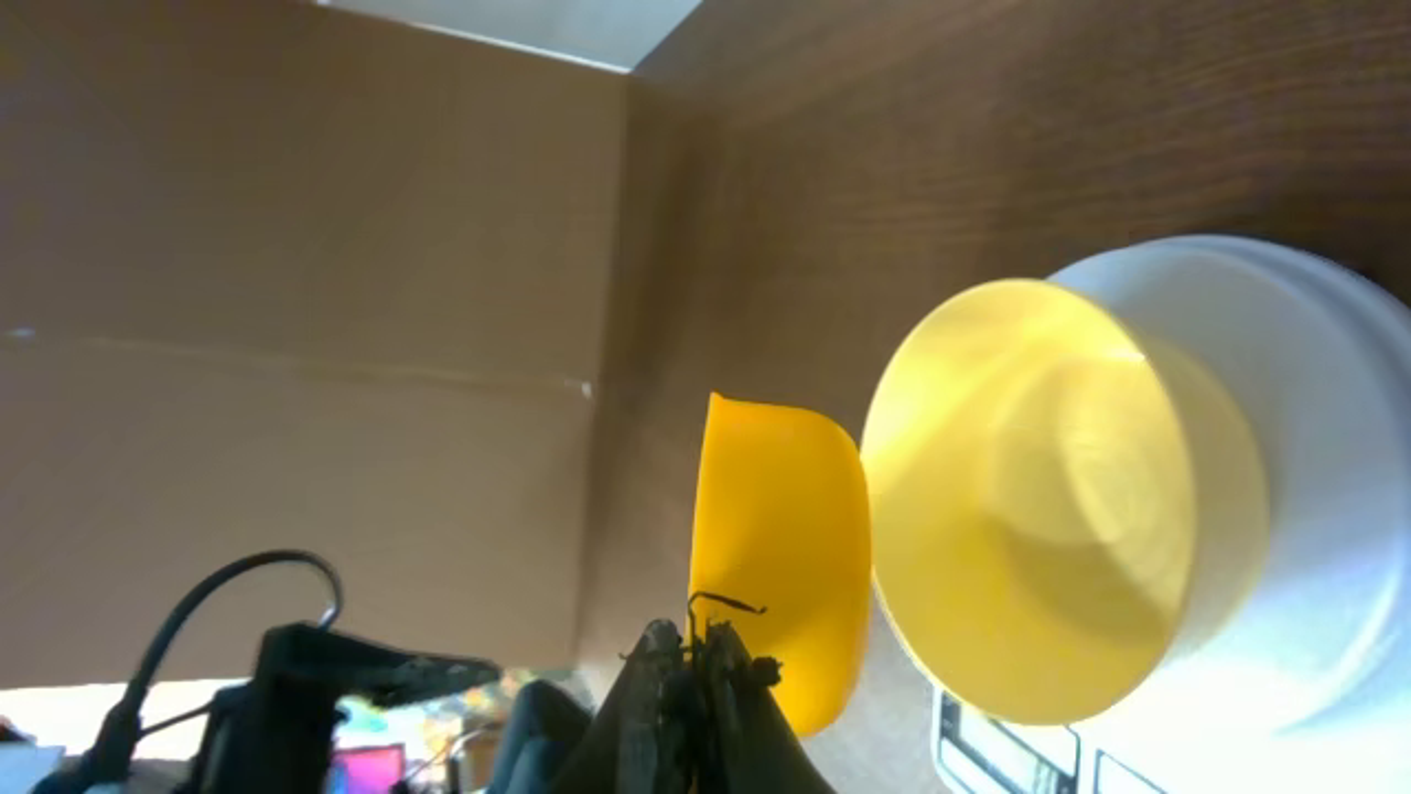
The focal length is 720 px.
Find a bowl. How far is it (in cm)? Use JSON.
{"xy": [1065, 473], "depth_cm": 22.6}
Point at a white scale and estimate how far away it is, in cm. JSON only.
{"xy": [1275, 715], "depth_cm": 17.4}
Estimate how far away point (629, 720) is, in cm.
6.6
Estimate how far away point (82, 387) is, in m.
0.79
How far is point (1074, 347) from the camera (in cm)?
21.5
